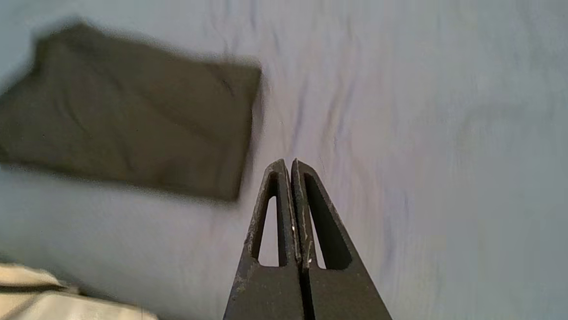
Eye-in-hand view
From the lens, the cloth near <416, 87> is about 480 millimetres away.
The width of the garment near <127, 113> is 337 millimetres.
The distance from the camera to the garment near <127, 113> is 422 millimetres.
